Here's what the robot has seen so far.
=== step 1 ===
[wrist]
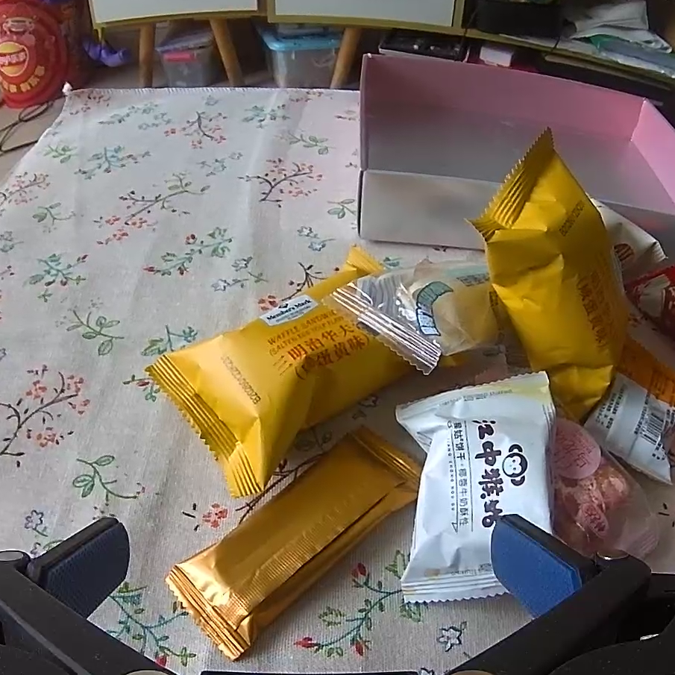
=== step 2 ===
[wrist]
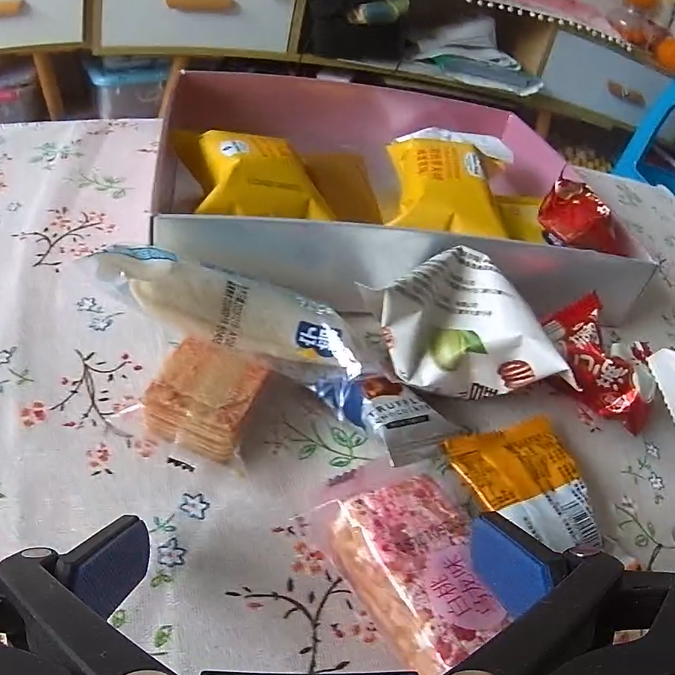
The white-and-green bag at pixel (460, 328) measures 52mm across.
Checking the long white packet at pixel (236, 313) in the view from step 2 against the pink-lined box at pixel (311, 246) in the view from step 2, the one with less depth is the long white packet.
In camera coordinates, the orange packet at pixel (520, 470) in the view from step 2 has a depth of 186mm.
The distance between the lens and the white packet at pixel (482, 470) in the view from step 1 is 190mm.
